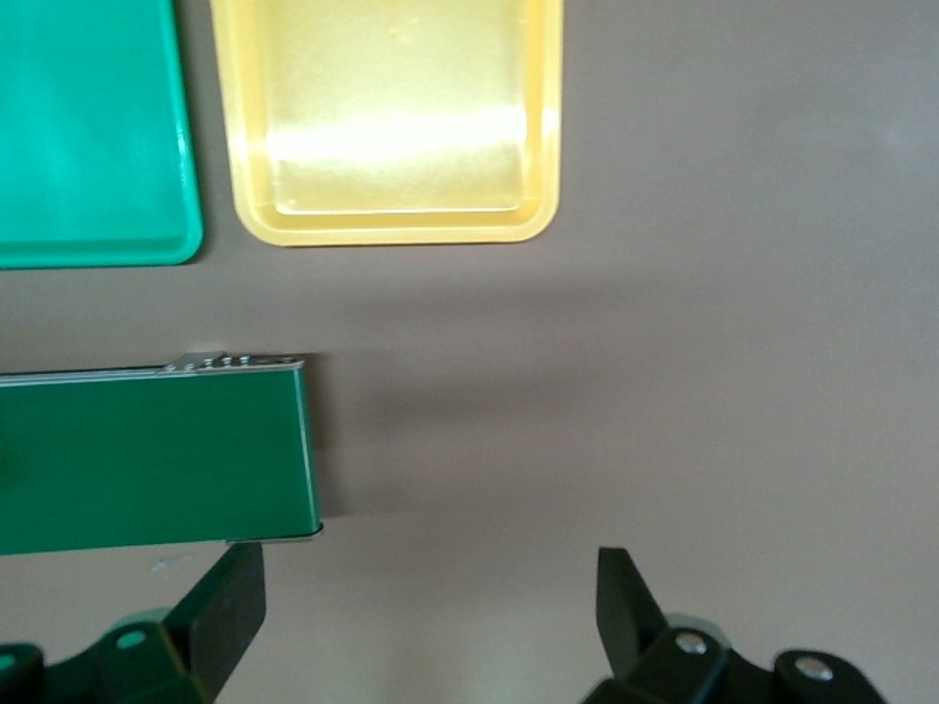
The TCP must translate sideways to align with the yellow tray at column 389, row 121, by 6 cm to the left.
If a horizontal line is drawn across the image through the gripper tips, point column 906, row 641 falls below it.
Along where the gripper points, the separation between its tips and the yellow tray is 34 cm.
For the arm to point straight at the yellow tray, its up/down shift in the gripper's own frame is 22 cm up.
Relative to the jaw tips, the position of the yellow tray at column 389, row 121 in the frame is higher.
